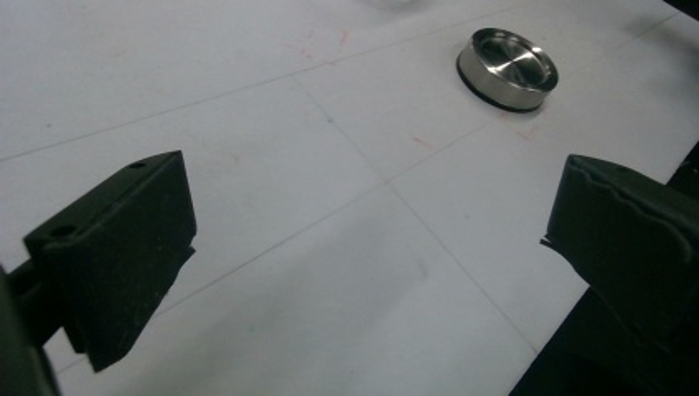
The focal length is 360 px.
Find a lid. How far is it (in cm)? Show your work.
Position in the image: (506, 70)
Opposite edges: (466, 43), (546, 96)
Span in pixels = √((546 − 466)² + (96 − 43)²) = 96 px
Actual span ≈ 6.8 cm
Depth = focal length × actual span / span in pixels = 360 × 6.8 / 96 = 25.5 cm
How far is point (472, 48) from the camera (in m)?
0.256
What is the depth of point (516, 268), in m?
0.186
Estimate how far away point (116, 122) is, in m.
0.173
